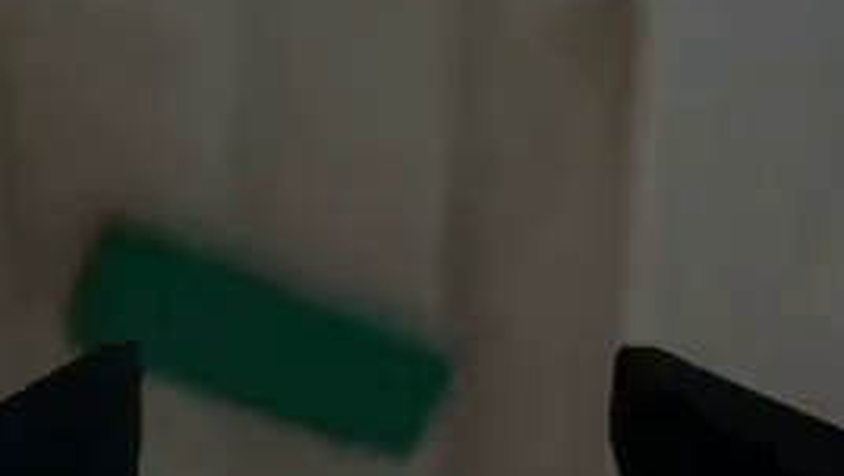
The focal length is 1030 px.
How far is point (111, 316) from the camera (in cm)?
20.3
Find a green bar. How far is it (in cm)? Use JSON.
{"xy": [262, 345], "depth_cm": 20.7}
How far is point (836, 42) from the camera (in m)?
0.24
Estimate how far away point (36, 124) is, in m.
0.20
